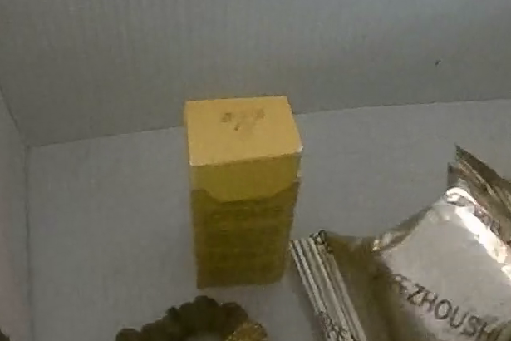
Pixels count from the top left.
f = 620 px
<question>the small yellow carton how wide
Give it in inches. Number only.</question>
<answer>1</answer>
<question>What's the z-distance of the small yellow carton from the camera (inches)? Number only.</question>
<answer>6</answer>
